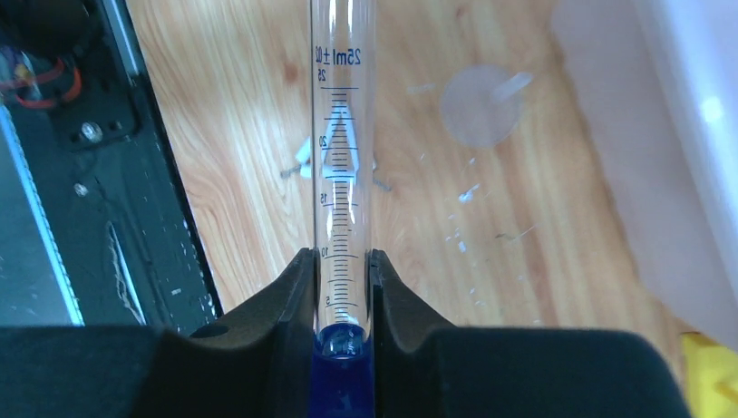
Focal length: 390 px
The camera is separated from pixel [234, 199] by 32 cm.
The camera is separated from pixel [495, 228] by 32 cm.
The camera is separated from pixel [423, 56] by 31 cm.
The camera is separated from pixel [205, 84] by 32 cm.
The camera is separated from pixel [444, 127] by 31 cm.
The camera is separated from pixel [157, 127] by 32 cm.
